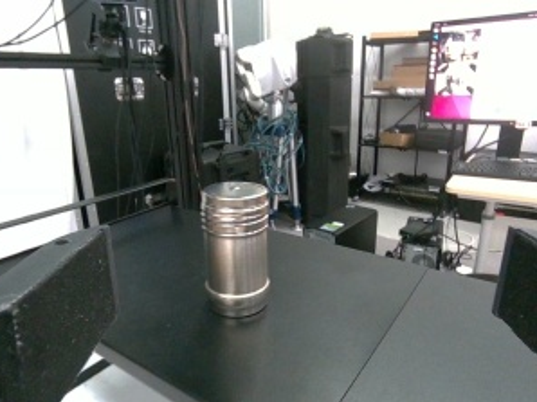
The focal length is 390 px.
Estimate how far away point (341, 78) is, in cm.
236.5
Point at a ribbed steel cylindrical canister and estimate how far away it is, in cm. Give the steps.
Pixel: (236, 247)
Edge pixels: (206, 250), (267, 250)
Size in the image = 267 − 206 = 61 px
Actual size ≈ 3.8 cm
Distance = focal length × actual size / size in the image = 390 × 3.8 / 61 = 24.3 cm
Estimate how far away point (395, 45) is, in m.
3.024
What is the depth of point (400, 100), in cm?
306.1
